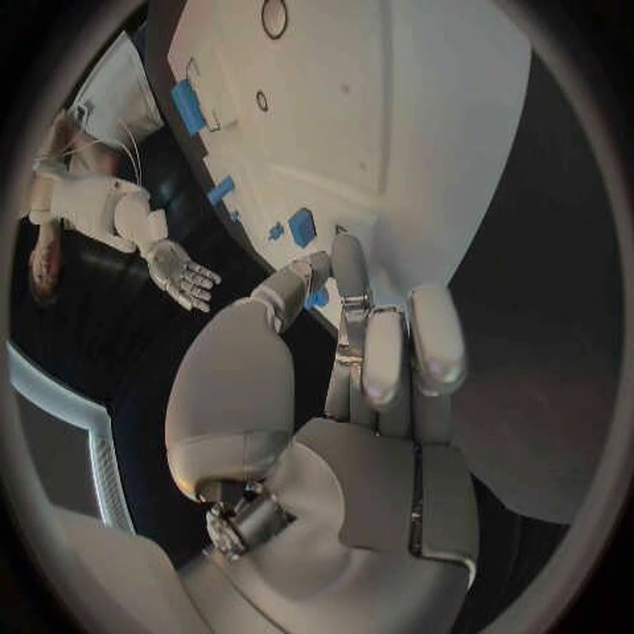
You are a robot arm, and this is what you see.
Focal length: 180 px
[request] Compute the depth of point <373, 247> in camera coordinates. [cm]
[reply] 11.5 centimeters.
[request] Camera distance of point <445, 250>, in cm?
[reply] 7.7 centimeters.
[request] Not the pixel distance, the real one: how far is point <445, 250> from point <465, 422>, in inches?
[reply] 7.9 inches.
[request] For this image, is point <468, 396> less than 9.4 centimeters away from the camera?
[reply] No.
